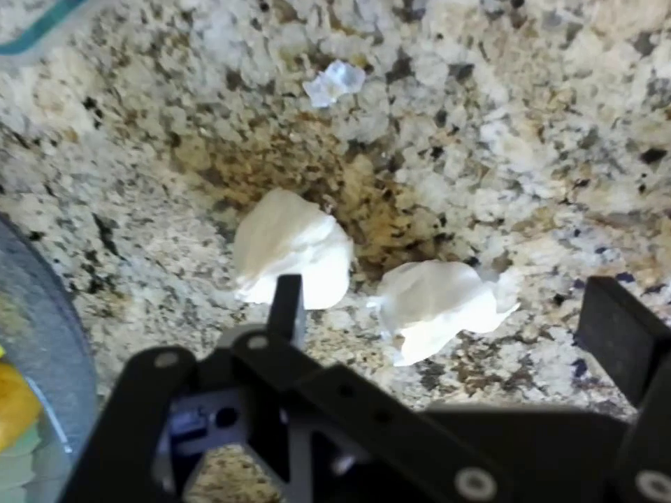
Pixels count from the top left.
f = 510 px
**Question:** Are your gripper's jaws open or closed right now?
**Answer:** They are open, with a wide gap between them.

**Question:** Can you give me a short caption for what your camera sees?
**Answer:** A black gripper reaches over two white, papery lumps on a speckled stone countertop.

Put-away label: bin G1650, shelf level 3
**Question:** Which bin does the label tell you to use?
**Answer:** Bin G1650

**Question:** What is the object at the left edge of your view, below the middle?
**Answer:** It is a clear bowl with something yellow inside it.

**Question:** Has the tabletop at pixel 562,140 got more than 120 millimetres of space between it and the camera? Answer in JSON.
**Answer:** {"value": true}

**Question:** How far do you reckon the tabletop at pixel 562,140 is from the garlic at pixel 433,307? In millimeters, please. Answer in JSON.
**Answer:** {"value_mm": 89}

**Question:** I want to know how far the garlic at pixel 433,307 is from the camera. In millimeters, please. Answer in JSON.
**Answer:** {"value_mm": 225}

